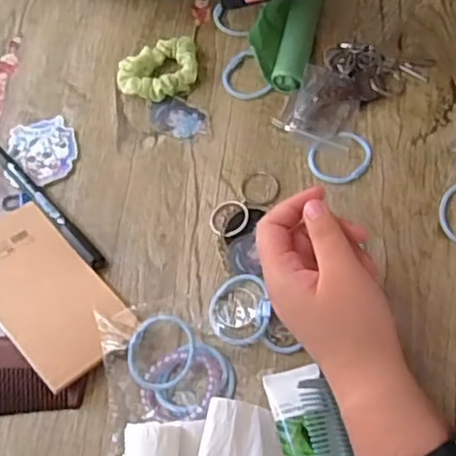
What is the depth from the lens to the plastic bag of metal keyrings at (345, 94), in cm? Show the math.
Opposite edges: (272, 122), (434, 61)
True span across the line of sight ~ 14.1 cm
Span in pixels = sqrt((434 - 272)**2 + (122 - 61)**2) = 173 px
Focal length ~ 630 px
Depth = focal length * true span / span in pixels = 630 * 14.1 / 173 = 51.3 cm
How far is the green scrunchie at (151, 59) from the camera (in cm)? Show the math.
Opposite edges: (117, 69), (198, 69)
True span across the line of sight ~ 6.8 cm
Span in pixels = 198 - 117 = 81 px
Depth = focal length * true span / span in pixels = 630 * 6.8 / 81 = 52.9 cm
